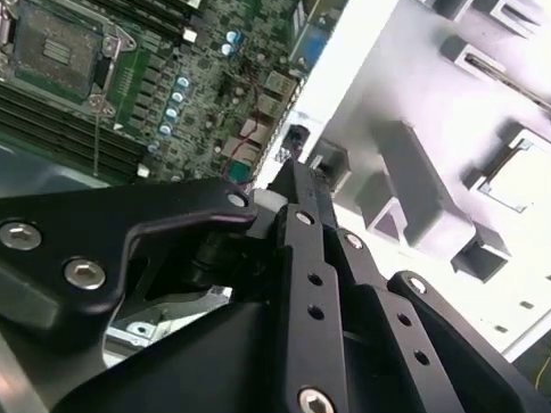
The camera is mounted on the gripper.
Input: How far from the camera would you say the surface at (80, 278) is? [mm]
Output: 69 mm
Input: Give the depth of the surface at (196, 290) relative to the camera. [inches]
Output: 4.2 in
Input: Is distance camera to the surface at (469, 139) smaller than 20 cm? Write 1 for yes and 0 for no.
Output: 0
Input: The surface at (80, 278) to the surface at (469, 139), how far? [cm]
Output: 35.9 cm
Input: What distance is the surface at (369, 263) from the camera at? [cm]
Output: 11.9 cm
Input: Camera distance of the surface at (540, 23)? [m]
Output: 0.314 m
